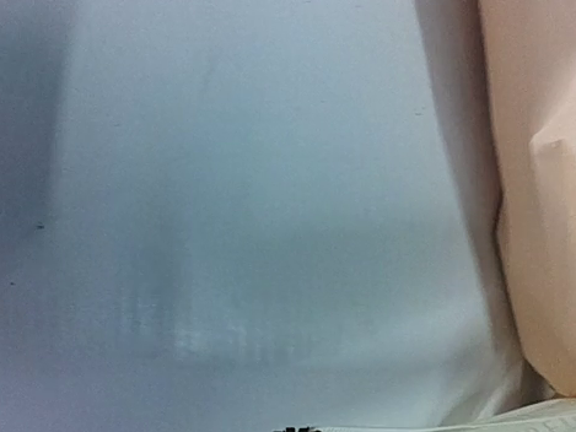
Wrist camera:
Are the camera and the spot at pixel column 102, row 70 separated by more than 200mm? Reply YES or NO. Answer: NO.
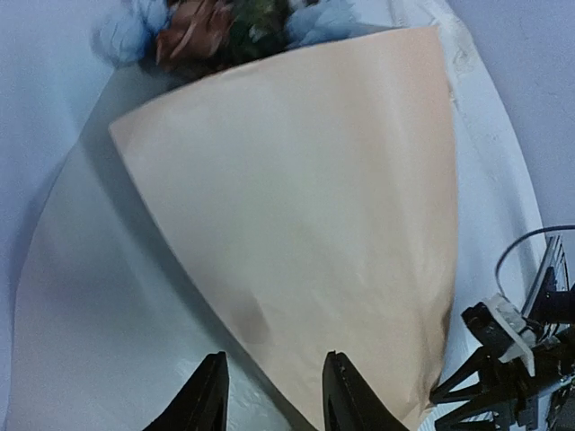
Are the camera and the spot at pixel column 22, row 116 separated by more than 100mm? Reply YES or NO. Answer: YES.
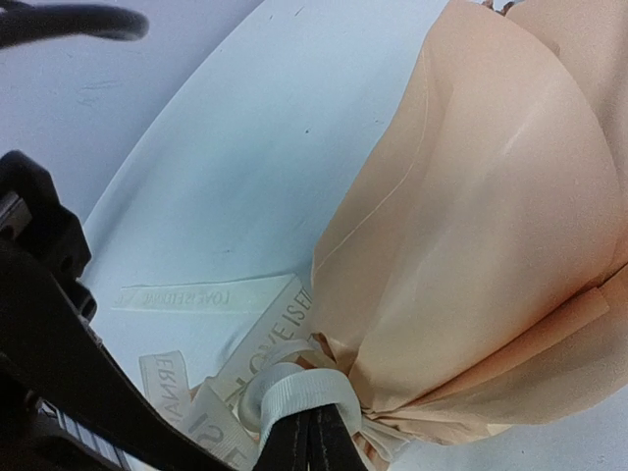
Are the camera and the spot at pixel column 56, row 139 separated by more than 200mm? Reply YES or NO. Answer: YES.
